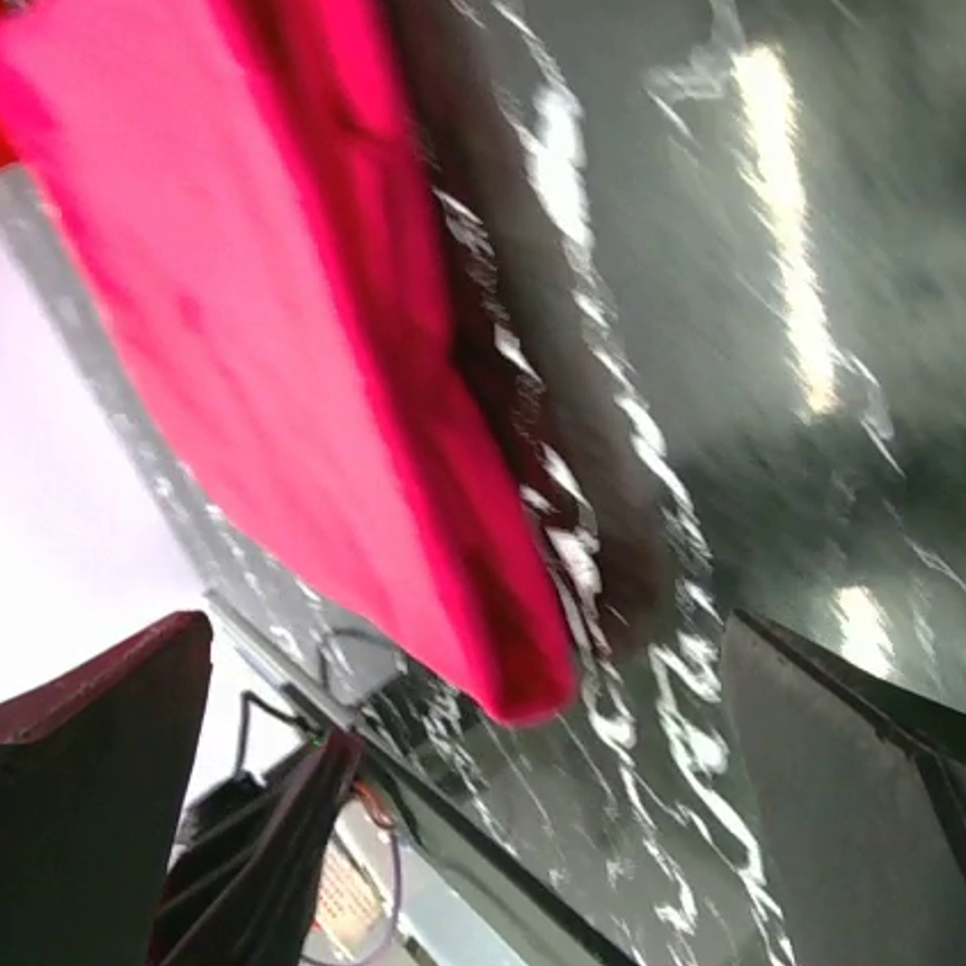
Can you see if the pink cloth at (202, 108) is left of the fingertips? Yes.
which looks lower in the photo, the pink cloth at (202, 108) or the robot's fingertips The robot's fingertips.
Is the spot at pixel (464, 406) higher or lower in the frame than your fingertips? Higher.
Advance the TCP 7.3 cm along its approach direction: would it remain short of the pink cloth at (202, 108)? Yes.
